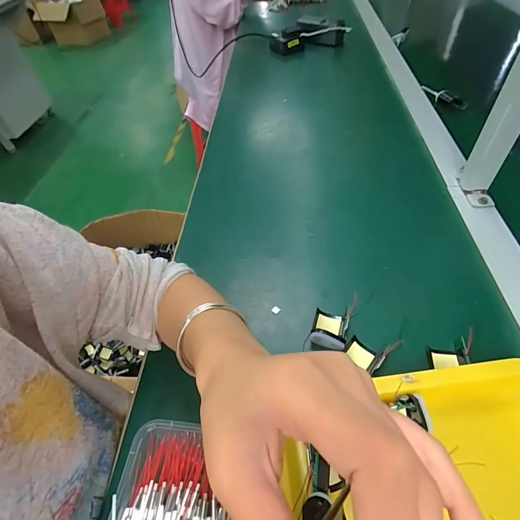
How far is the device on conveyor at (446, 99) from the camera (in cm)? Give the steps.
Edge pixels: (421, 86), (466, 106)
Physical size: about 10.2 cm
Size in pixels = sqrt((466 - 421)^2 + (106 - 86)^2) = 49 px
Focal length: about 320 px
Depth = focal length * physical size / size in pixels = 320 * 10.2 / 49 = 66.6 cm
